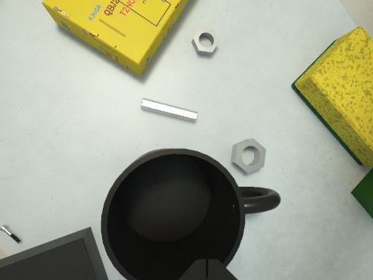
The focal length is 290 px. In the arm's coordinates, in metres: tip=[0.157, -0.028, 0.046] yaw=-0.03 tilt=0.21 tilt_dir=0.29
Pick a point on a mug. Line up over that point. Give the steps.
Mug: at (176, 216)
Spot straight below the gripper: (176, 206)
Gap right in the image: about -0.001 m
Gap up in the image: about -0.009 m
Image right, in the arm's axes = (cos(yaw), sin(yaw)) = (cos(-0.03), sin(-0.03)) = (1.000, -0.030)
Image up, in the arm's axes = (-sin(yaw), cos(yaw)) = (0.030, 1.000)
Move = gap right * image right + gap up * image up = -0.001 * (1.000, -0.030) + (-0.009) * (0.030, 1.000) = (-0.001, -0.009) m
New position = tip + move = (0.157, -0.028) + (-0.001, -0.009) = (0.156, -0.037) m
Length of the move = sqrt((-0.001)^2 + (-0.009)^2) = 0.009 m
Lined up already (within 0.02 m)? 0.009 < 0.02, so yes
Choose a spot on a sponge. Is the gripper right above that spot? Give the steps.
Sponge: at (363, 100)
Spot straight below the gripper: (176, 206)
Gap right in the image: about 0.154 m
Gap up in the image: about 0.083 m
Image right, in the arm's axes = (cos(yaw), sin(yaw)) = (cos(-0.03), sin(-0.03)) = (1.000, -0.030)
Image up, in the arm's axes = (-sin(yaw), cos(yaw)) = (0.030, 1.000)
Move = gap right * image right + gap up * image up = 0.154 * (1.000, -0.030) + 0.083 * (0.030, 1.000) = (0.156, 0.078) m
New position = tip + move = (0.157, -0.028) + (0.156, 0.078) = (0.313, 0.050) m
Length of the move = sqrt(0.156^2 + 0.078^2) = 0.174 m
Lined up (within 0.02 m)? 0.174 >= 0.02, so no
